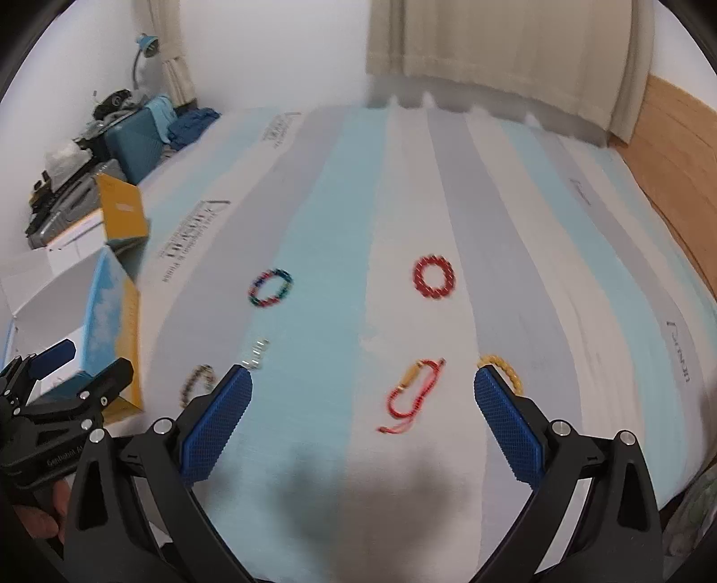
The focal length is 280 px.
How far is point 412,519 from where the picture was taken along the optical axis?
0.651 ft

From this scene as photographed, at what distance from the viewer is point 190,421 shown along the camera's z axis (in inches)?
2.61

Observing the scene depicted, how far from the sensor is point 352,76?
86.0cm

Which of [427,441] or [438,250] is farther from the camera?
[438,250]

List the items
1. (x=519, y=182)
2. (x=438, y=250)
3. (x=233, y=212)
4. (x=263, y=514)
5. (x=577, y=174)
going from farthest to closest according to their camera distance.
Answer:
(x=577, y=174) > (x=519, y=182) > (x=233, y=212) > (x=438, y=250) > (x=263, y=514)

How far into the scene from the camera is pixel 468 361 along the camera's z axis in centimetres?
30.8

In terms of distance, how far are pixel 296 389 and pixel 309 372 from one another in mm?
25

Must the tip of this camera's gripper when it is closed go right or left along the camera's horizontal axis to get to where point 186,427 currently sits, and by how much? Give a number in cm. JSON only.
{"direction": "left", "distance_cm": 5.6}

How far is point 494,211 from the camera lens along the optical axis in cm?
52.3

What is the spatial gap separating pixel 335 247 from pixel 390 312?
0.497 ft

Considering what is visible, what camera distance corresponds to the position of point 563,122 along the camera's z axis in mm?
840

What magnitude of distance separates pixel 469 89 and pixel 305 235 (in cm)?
98.8

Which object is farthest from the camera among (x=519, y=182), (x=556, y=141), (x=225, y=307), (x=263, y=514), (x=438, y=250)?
(x=556, y=141)

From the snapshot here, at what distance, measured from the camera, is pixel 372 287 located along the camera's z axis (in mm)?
382

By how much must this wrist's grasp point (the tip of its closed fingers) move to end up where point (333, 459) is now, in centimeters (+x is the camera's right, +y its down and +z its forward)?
(-3.5, 13.1, 11.1)

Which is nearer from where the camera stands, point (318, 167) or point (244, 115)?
point (318, 167)

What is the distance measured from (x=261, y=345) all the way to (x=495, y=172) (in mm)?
695

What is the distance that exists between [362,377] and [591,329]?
36.1 cm

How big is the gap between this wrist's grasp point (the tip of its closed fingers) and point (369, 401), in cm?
16.9

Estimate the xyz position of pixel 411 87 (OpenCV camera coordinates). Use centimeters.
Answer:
(18.2, -82.8, 88.5)

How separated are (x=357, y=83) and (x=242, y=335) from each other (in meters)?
1.064

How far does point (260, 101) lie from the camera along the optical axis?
3.065 feet

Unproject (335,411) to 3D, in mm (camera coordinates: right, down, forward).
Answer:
(-33, 126, 271)

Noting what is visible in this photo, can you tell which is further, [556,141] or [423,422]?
[556,141]

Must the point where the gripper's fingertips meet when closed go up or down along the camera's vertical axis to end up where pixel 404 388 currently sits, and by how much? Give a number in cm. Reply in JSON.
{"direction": "down", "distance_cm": 6.8}

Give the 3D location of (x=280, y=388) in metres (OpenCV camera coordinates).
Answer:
(-0.097, 0.108, 0.286)

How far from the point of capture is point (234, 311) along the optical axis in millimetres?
353
